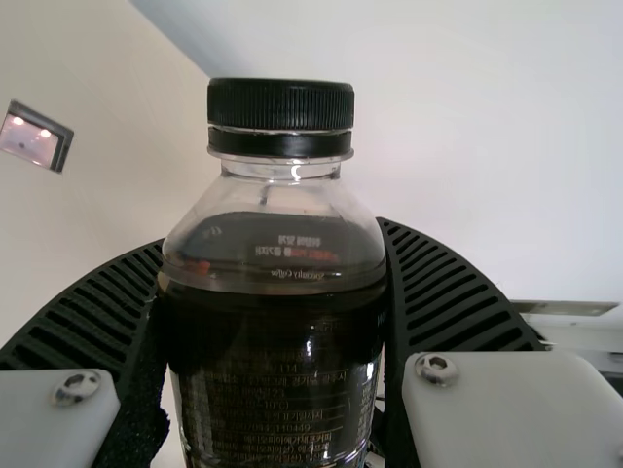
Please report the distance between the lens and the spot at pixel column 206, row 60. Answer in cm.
63.7 centimetres.

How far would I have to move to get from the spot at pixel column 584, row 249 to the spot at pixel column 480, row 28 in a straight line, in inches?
34.8 inches.

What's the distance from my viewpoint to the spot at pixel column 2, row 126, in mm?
363 millimetres.

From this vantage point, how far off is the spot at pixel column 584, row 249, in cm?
111.0 centimetres.

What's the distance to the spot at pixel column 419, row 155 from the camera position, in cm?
82.6 centimetres.

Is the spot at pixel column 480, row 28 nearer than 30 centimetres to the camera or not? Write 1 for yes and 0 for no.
0

